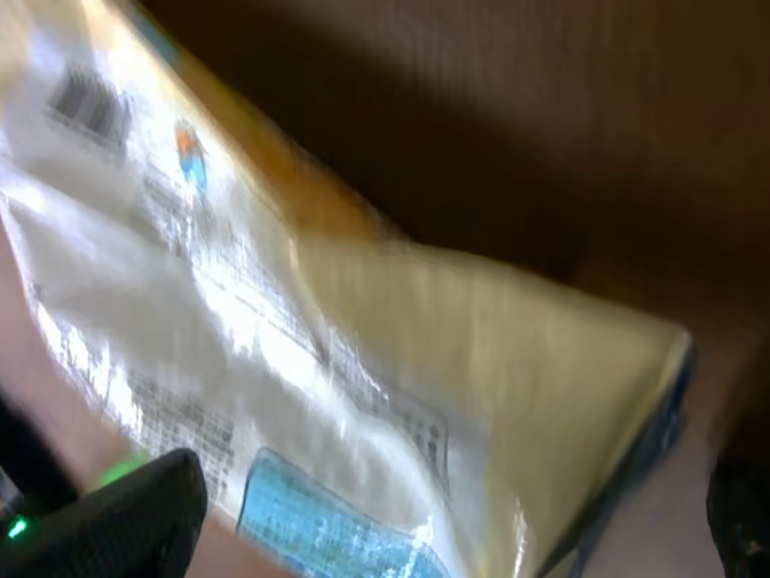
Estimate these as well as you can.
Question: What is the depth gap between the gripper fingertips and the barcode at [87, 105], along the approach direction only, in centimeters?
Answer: approximately 6.9 centimeters

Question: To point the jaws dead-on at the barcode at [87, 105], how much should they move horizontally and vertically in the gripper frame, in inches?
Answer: left: 3.8 inches; up: 2.3 inches

